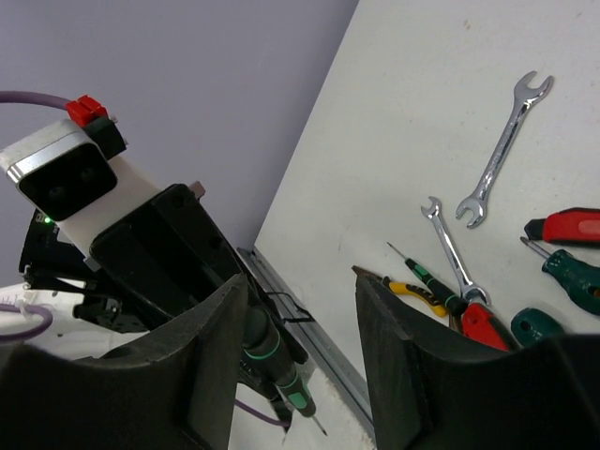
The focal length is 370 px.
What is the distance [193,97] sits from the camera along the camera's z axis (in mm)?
678

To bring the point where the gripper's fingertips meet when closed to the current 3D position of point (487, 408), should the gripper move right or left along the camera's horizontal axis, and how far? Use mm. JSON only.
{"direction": "right", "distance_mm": 27}

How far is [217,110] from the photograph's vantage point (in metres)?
0.703

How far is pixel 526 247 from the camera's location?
0.340 meters

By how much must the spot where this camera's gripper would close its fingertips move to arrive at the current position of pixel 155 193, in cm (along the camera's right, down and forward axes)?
(-8.6, -4.3, 6.9)

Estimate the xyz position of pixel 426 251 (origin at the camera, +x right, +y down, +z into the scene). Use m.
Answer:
(0.141, 0.028, 0.429)

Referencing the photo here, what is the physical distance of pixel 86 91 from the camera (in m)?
0.604

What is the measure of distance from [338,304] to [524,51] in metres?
0.378

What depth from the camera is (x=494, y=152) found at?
38.6 cm

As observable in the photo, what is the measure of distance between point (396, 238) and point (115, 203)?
346 mm

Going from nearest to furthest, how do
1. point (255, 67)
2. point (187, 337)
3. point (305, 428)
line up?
point (187, 337), point (305, 428), point (255, 67)

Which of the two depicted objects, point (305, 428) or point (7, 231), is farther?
point (7, 231)

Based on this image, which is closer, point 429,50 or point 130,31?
point 429,50

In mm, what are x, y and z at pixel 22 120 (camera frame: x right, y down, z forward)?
(-437, -166, 564)

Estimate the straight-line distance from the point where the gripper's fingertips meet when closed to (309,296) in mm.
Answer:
447

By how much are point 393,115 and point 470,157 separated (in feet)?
0.523

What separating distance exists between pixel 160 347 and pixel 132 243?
0.137 m

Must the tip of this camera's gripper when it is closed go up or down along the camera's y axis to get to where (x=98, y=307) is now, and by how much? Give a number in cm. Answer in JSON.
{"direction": "down", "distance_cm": 4.9}

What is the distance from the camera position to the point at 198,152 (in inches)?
28.26

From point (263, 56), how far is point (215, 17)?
108 mm

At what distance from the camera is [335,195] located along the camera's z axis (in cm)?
60.2

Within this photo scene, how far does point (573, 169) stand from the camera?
324 mm

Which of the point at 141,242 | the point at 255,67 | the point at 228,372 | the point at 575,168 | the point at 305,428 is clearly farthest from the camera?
the point at 255,67

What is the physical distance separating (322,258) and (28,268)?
1.303 feet

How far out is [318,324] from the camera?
21.78 inches

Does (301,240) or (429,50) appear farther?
(301,240)

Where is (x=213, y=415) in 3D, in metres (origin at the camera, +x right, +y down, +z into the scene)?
(-0.023, 0.048, 0.094)
